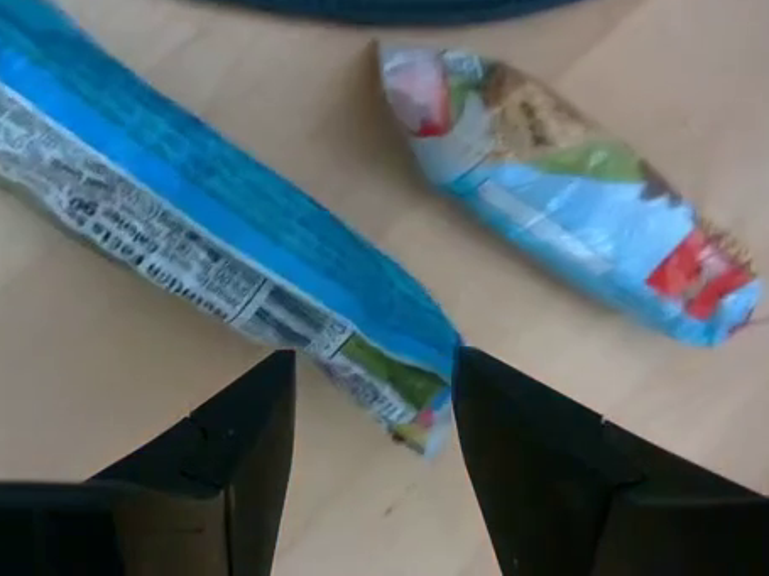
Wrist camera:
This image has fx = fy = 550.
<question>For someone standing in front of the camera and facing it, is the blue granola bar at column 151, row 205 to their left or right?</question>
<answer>right</answer>
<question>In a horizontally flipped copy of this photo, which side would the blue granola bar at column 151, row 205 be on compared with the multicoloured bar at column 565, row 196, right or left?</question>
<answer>right</answer>
